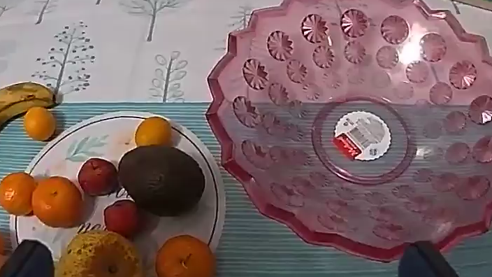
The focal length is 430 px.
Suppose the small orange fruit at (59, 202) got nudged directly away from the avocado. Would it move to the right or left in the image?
left

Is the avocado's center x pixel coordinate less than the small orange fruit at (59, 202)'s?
no

